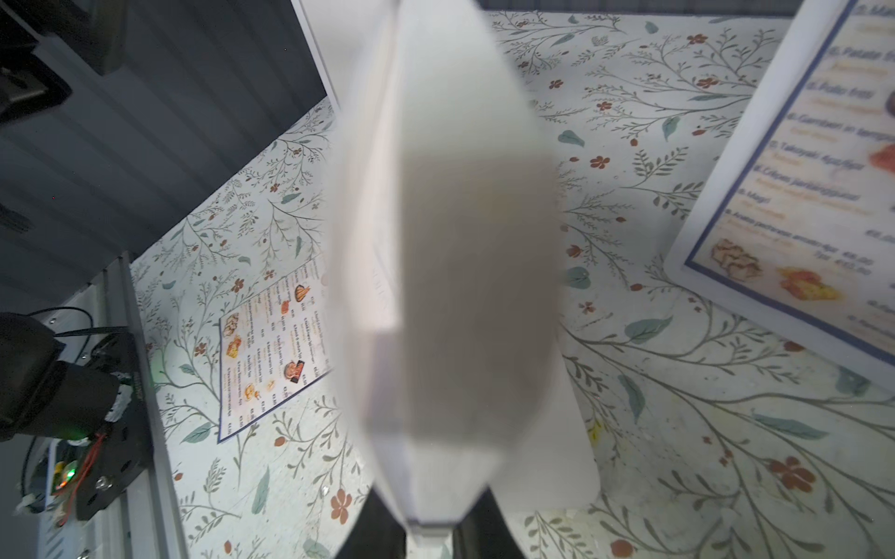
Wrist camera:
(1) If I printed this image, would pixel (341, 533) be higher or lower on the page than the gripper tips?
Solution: lower
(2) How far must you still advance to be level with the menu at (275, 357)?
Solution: 17.7 centimetres
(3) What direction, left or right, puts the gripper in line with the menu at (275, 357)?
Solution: left
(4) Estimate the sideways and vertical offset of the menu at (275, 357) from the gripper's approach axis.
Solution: left by 15.7 centimetres and down by 11.8 centimetres
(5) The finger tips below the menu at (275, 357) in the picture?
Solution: yes
